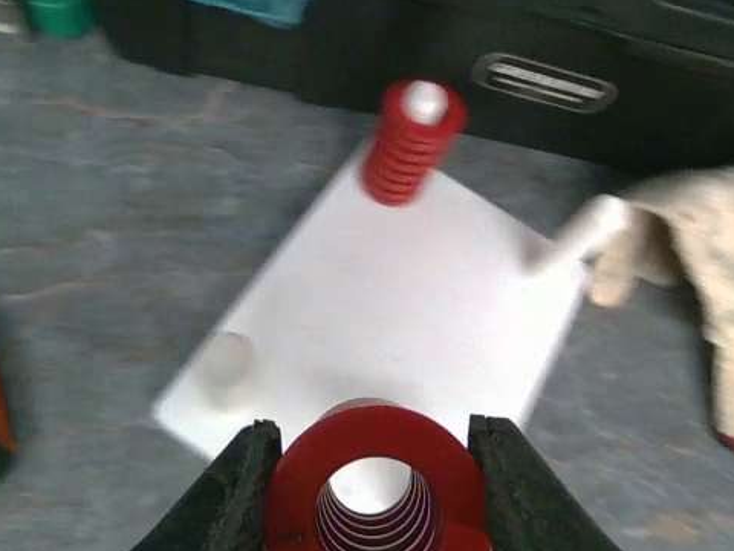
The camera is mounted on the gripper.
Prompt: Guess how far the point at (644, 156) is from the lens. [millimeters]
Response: Somewhere near 301 mm.

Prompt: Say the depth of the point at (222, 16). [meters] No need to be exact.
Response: It's roughly 0.26 m from the lens.

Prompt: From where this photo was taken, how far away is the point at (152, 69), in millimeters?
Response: Maybe 296 mm.

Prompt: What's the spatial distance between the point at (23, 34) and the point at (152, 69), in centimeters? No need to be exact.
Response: I'd say 6 cm.

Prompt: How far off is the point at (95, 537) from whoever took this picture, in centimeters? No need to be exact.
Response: Its depth is about 21 cm.

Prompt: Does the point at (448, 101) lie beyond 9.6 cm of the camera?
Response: Yes.

